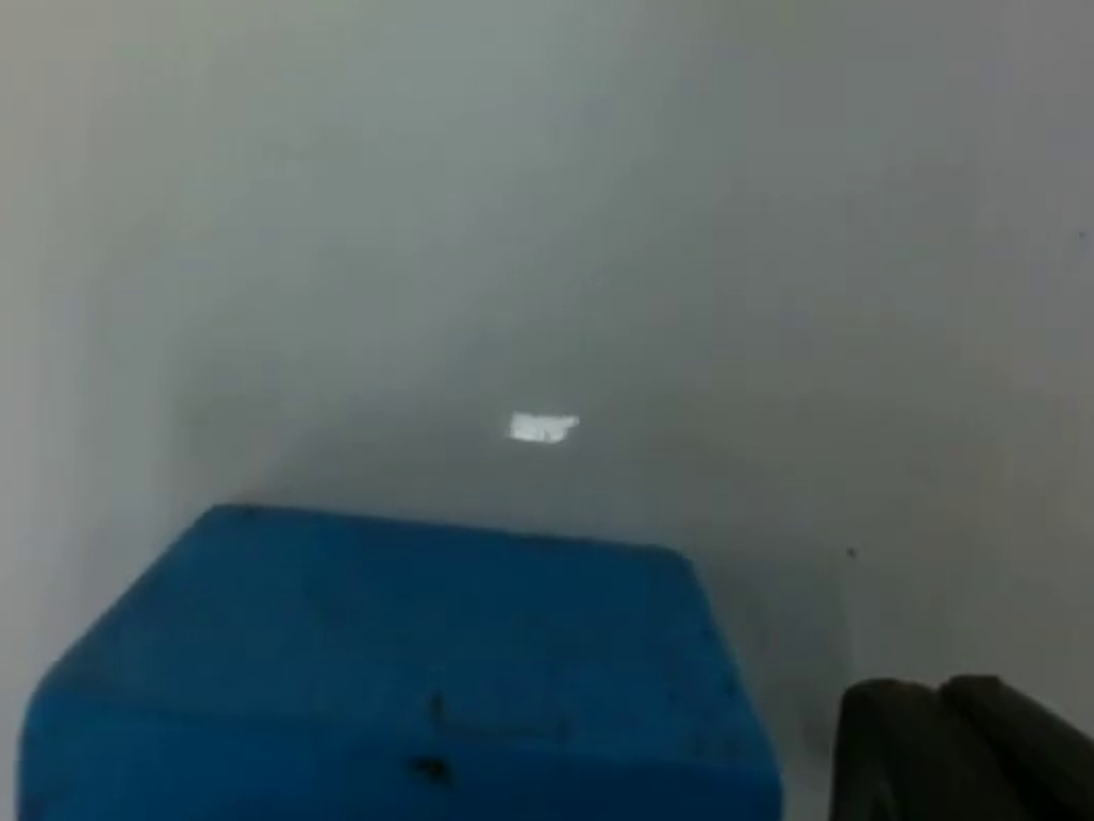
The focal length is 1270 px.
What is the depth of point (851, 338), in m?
0.13
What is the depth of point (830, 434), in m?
0.13
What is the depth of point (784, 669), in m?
0.14
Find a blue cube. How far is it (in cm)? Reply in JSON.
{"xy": [342, 705], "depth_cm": 8.9}
